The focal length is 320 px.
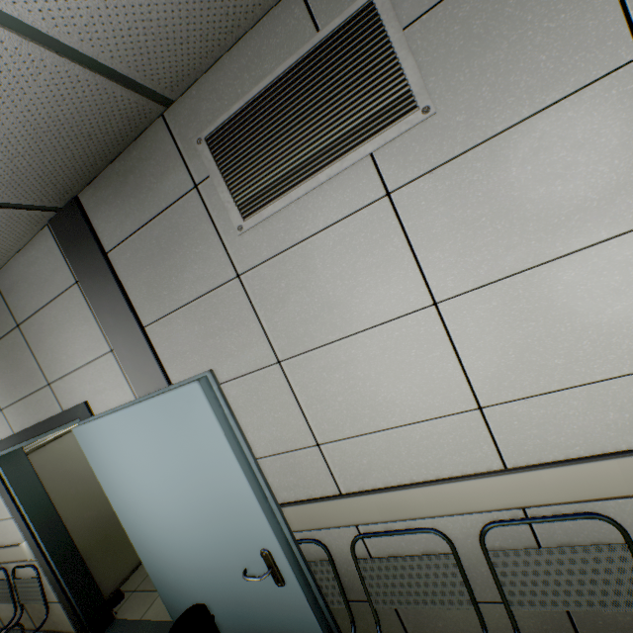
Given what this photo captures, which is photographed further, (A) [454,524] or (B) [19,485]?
(B) [19,485]

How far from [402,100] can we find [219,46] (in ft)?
2.63

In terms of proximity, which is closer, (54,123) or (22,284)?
(54,123)

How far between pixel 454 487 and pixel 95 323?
89.4 inches

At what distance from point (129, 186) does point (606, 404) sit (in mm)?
2401

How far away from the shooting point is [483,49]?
1075 millimetres

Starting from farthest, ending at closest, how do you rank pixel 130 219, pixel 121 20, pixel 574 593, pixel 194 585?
pixel 194 585
pixel 130 219
pixel 574 593
pixel 121 20

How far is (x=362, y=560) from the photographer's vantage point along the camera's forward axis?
1.66m

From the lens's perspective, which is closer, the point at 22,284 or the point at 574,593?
the point at 574,593

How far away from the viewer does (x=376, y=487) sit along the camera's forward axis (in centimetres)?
161

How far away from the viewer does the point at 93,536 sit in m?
3.44

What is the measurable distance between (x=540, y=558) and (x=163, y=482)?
1963 millimetres

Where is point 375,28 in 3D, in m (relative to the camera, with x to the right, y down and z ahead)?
(0.21, -1.05, 1.15)

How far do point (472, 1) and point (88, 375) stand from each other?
2.81 meters

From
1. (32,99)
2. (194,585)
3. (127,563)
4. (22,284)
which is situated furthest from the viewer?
(127,563)

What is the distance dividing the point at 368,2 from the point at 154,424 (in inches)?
85.9

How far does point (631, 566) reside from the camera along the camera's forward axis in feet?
3.94

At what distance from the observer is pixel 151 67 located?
49.9 inches

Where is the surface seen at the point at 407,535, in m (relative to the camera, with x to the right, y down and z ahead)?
(0.46, 1.11, 1.61)

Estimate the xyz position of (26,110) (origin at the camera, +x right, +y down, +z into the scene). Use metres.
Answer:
(-1.11, -0.79, 1.21)

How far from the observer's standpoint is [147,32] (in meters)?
1.13

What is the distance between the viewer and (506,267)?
1194mm

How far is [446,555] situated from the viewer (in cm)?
148
